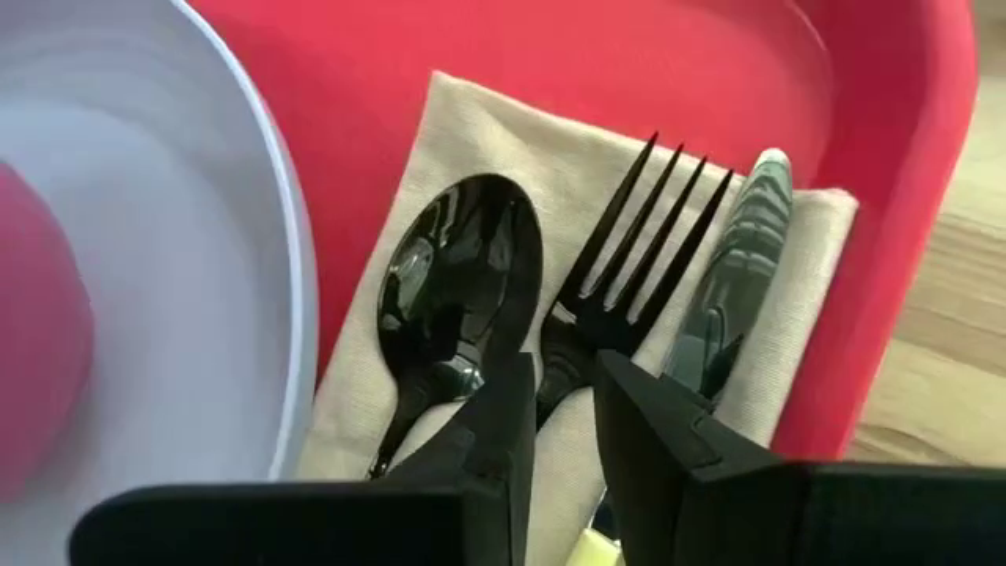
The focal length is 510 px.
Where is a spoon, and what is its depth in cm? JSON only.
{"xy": [462, 280], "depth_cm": 13.1}
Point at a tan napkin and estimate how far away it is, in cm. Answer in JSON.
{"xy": [563, 158], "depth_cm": 14.2}
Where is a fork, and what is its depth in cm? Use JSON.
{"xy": [588, 327], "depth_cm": 13.4}
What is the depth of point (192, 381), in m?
0.17
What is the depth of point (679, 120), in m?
0.14
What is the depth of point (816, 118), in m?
0.14
